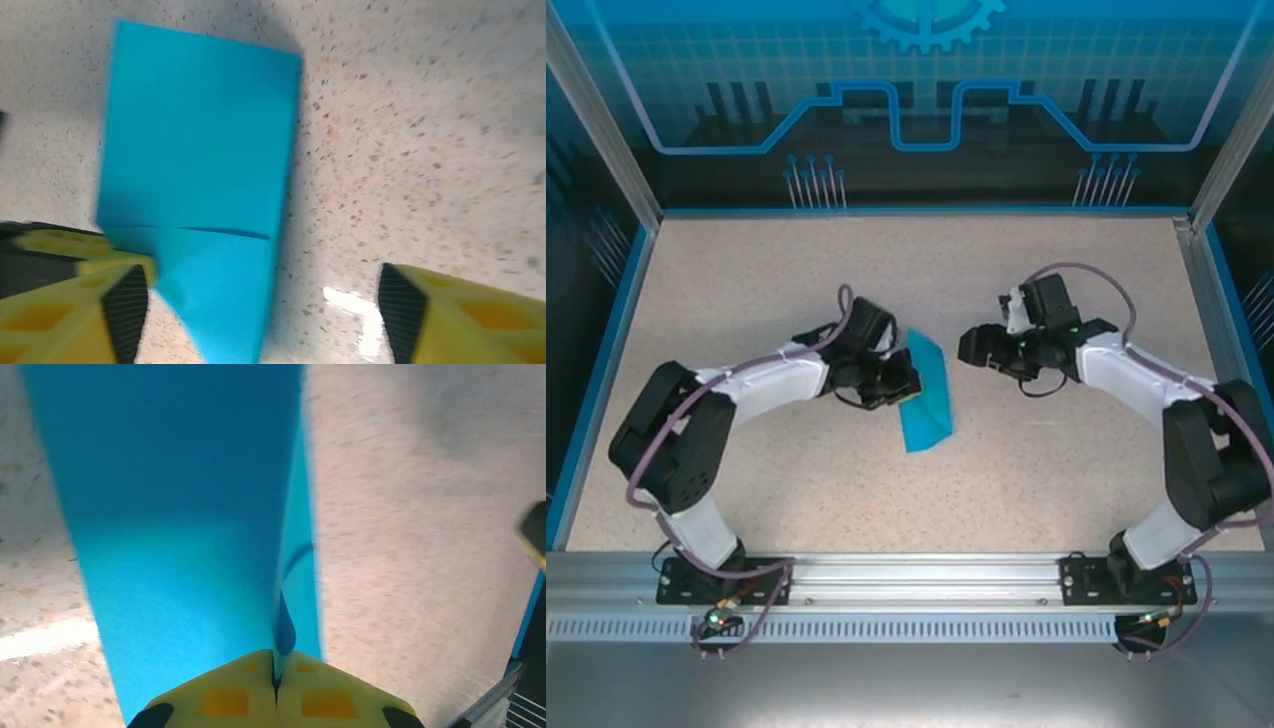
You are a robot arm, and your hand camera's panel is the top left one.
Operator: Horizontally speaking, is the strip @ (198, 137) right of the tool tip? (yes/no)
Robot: No
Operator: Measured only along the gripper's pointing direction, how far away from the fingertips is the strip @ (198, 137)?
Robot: Roughly 0.100 meters
